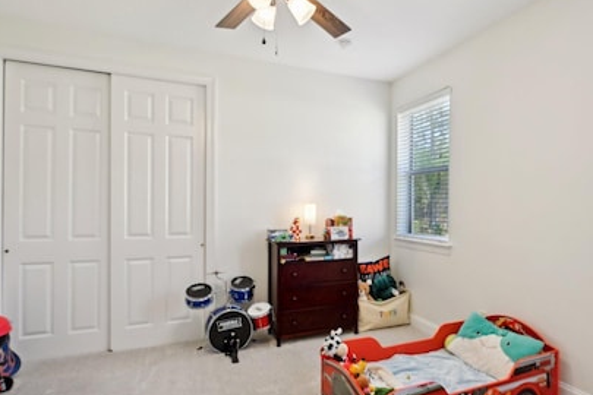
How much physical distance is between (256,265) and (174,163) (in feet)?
4.03

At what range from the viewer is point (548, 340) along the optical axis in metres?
2.13

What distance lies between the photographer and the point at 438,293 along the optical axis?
10.5 ft

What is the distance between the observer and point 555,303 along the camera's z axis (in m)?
2.09

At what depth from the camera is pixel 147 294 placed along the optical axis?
3388 millimetres

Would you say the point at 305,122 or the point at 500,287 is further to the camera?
the point at 305,122

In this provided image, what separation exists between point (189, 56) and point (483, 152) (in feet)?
9.07

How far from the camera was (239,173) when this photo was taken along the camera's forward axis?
3608 millimetres

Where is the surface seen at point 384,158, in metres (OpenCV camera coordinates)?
(1.05, -0.45, 4.04)

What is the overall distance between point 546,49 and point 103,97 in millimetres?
3490

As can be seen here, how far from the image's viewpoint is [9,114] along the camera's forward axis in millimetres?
3159

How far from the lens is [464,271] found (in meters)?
2.89

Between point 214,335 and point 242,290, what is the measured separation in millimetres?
427

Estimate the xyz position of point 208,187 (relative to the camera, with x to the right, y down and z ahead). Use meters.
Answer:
(-0.78, -0.08, 3.50)

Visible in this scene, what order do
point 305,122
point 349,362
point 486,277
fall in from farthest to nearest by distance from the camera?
point 305,122 → point 486,277 → point 349,362

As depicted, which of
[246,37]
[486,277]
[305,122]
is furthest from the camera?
[305,122]

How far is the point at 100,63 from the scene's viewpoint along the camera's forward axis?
329cm

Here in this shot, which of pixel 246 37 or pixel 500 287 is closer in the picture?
pixel 500 287

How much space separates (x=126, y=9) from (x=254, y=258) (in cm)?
228

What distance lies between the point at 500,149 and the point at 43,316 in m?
3.88

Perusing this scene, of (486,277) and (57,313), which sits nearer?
(486,277)

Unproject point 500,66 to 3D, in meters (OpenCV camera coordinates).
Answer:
(1.57, -1.01, 2.56)

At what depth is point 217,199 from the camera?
139 inches
